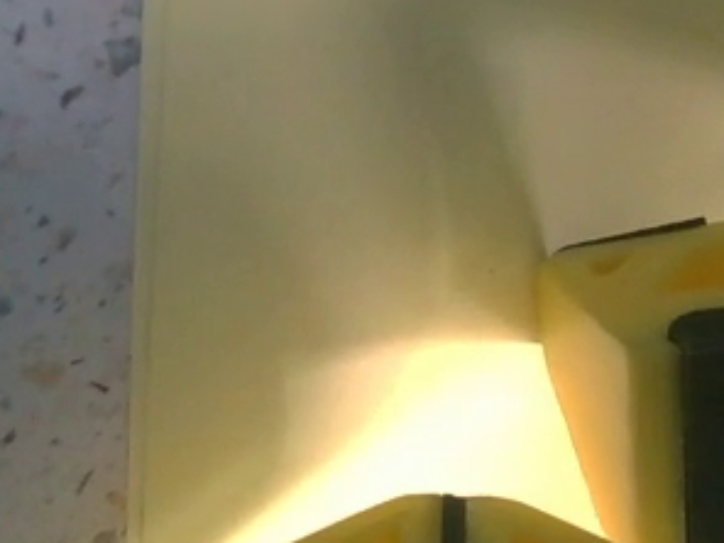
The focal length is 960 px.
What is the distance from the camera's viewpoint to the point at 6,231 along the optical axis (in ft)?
0.243

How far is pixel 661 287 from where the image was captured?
8.4cm

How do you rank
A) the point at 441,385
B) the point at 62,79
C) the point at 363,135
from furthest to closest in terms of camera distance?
1. the point at 441,385
2. the point at 363,135
3. the point at 62,79

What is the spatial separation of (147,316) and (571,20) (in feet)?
0.191

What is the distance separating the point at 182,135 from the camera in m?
0.081

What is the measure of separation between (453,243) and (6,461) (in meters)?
0.050

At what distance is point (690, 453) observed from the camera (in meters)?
0.074

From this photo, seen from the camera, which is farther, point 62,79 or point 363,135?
point 363,135

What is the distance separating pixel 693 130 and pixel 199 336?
7.8cm

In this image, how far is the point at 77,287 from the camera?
8.0 centimetres

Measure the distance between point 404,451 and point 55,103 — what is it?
0.060m

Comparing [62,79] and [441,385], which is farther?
[441,385]

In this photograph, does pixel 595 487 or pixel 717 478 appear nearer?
pixel 717 478

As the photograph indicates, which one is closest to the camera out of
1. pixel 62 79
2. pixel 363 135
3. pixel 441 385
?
pixel 62 79

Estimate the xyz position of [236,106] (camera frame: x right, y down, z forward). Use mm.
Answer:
(-11, -14, 83)

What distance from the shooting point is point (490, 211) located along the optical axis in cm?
10.9

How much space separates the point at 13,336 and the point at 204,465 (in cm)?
2.5

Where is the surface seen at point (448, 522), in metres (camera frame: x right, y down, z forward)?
(0.008, 0.021, 0.083)

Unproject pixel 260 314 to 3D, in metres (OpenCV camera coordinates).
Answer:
(-0.010, 0.004, 0.093)

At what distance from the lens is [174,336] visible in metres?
0.088

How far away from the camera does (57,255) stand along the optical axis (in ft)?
0.255

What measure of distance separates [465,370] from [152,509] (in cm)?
4.1

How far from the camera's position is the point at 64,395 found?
3.25 inches
